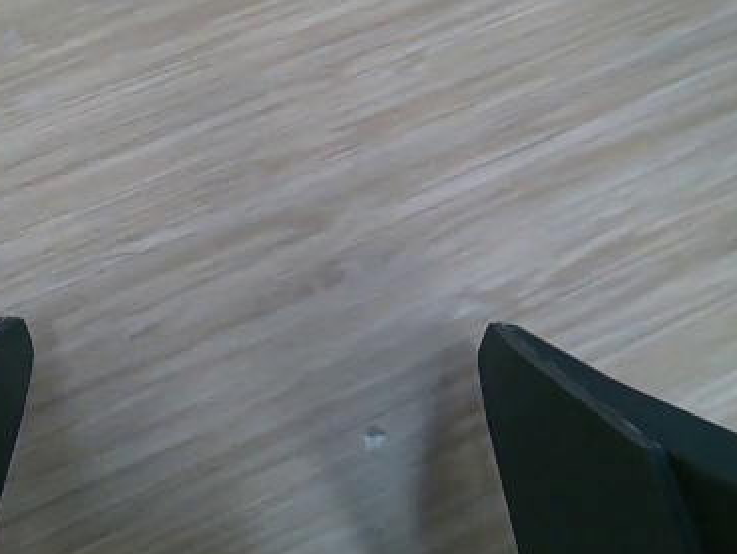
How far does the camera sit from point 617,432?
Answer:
approx. 3.9 inches
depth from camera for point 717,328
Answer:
approx. 6.9 inches
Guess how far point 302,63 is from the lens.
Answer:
approx. 7.3 inches
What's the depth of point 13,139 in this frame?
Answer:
approx. 6.7 inches
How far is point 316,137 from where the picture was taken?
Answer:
approx. 7.1 inches
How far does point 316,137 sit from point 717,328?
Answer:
approx. 3.7 inches
